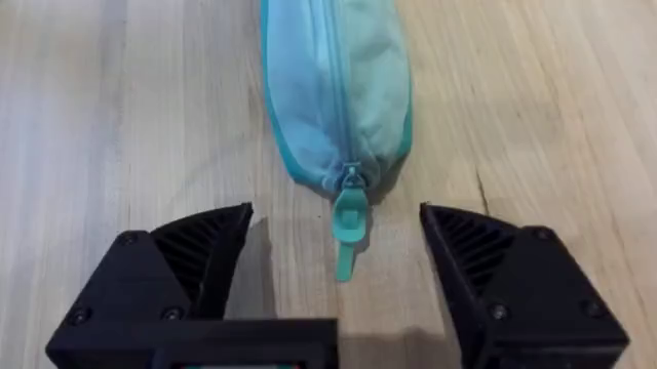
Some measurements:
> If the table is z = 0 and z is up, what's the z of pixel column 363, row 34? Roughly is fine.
0.06 m
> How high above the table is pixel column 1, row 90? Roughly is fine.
0.00 m
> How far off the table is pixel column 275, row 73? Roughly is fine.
0.04 m
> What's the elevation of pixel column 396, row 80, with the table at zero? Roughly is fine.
0.04 m
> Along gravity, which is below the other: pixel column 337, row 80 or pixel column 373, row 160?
pixel column 373, row 160
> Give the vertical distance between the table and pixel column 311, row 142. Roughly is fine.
0.05 m
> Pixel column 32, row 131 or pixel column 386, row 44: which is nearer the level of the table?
pixel column 32, row 131
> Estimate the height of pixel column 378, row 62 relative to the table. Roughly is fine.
0.05 m
